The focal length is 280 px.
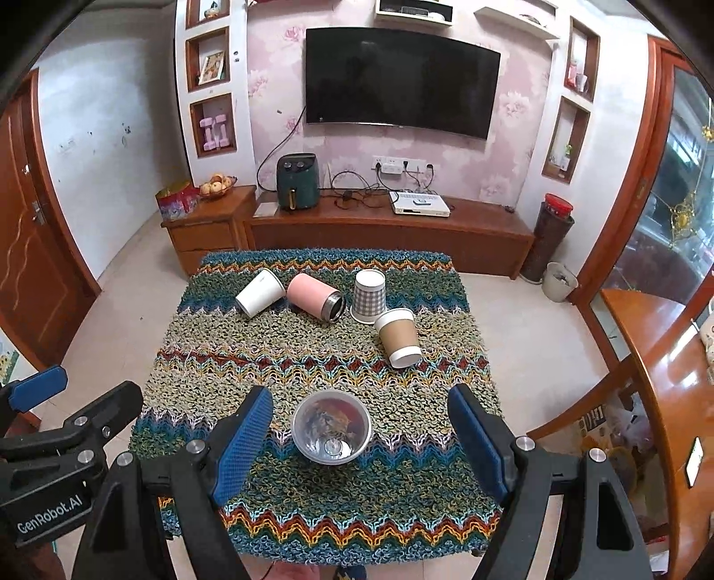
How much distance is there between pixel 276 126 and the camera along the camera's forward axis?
4.234ft

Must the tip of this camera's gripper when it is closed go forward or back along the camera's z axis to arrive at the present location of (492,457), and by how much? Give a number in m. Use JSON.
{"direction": "back", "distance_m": 0.060}

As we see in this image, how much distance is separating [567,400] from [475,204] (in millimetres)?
1341

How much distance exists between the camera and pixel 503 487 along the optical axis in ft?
0.20

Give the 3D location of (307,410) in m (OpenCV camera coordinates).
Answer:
(-0.065, 0.114, 0.314)

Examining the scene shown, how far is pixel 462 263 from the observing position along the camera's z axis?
160.5 cm

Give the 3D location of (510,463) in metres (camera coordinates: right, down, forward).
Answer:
(0.045, 0.045, 0.065)

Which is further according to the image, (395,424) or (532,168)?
(532,168)

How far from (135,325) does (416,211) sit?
1.81 m

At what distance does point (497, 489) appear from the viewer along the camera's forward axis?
0.201 feet

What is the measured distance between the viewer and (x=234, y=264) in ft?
2.09

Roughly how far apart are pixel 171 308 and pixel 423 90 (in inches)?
75.73

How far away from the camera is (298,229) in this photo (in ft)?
4.64

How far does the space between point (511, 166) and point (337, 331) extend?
5.670 ft

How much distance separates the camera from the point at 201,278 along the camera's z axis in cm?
60.0

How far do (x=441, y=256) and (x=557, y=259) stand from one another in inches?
64.09

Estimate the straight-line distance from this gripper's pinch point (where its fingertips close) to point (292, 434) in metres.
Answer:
0.19

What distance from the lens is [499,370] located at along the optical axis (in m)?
1.24

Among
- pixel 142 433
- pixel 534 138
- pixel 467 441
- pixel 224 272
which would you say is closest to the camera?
pixel 467 441

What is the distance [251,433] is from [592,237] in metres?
2.08

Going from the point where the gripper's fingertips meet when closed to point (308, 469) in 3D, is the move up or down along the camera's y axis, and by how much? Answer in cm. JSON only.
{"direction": "down", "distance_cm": 18.4}

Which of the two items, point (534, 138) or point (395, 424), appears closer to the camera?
point (395, 424)

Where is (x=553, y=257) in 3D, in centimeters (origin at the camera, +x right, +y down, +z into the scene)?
(143.9, -43.3, 166.9)

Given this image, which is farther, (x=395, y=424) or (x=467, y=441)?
(x=395, y=424)

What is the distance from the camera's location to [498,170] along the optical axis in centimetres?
147.6

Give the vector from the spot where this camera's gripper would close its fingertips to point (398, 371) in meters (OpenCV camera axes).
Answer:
(0.062, 0.060, 0.331)

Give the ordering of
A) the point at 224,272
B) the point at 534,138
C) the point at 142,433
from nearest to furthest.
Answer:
the point at 142,433
the point at 224,272
the point at 534,138
